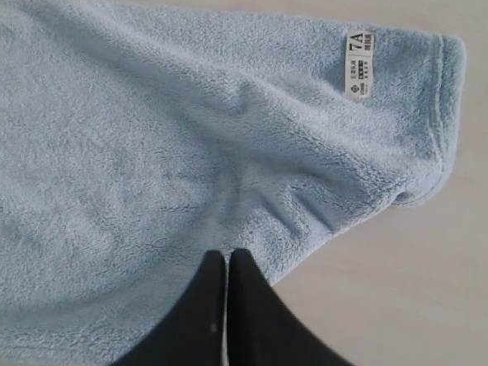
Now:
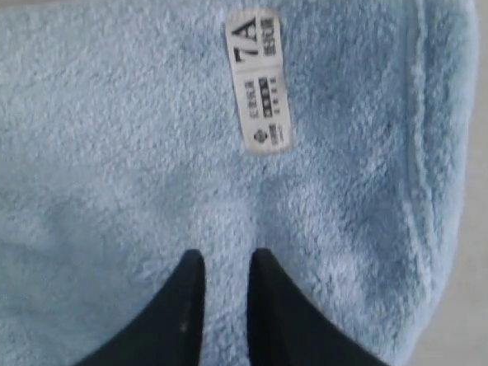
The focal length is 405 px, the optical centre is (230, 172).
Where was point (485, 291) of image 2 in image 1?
[466, 145]
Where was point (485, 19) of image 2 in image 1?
[451, 17]
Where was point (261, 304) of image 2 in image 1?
on the gripper
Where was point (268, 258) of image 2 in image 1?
on the gripper
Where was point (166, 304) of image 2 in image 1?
on the gripper
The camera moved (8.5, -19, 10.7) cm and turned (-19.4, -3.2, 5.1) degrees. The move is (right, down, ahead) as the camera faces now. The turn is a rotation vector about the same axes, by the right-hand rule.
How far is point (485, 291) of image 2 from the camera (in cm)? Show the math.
Same point in image 1: (466, 145)
Lens distortion: small
With the camera's turn undone = (466, 145) rotated by (19.4, 3.2, -5.1) degrees = (512, -32)
Parallax in y = -32 - 291 = -323 px
Pixels from centre = -32 - 172 = -204 px
Depth = (focal length · move down - pixels from centre · move ahead) / parallax = (405 · (-19) - (-204) · 10.7) / (-323) = (-7695 - (-2182.8)) / (-323) = -5512.2 / (-323) = 17.1 cm
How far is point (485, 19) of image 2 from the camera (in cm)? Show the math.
Same point in image 1: (451, 17)
Lens distortion: small
With the camera's turn undone = (451, 17) rotated by (19.4, 3.2, -5.1) degrees = (514, -211)
Parallax in y = -211 - 19 = -230 px
Pixels from centre = -211 - 172 = -383 px
Depth = (focal length · move down - pixels from centre · move ahead) / parallax = (405 · (-19) - (-383) · 10.7) / (-230) = (-7695 - (-4098.1)) / (-230) = -3596.9 / (-230) = 15.6 cm
